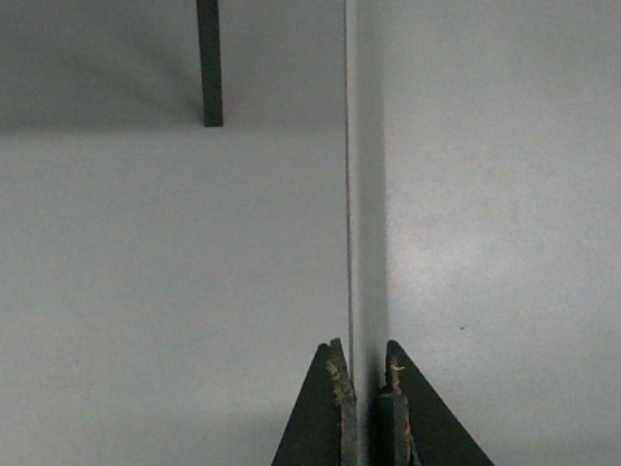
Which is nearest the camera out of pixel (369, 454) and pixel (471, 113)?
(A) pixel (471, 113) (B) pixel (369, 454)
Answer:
B
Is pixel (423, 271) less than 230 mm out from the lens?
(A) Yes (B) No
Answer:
A
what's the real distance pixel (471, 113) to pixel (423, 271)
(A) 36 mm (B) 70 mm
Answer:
A
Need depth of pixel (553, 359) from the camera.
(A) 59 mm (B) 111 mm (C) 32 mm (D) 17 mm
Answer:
B
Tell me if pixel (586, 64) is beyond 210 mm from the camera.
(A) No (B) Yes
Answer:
A
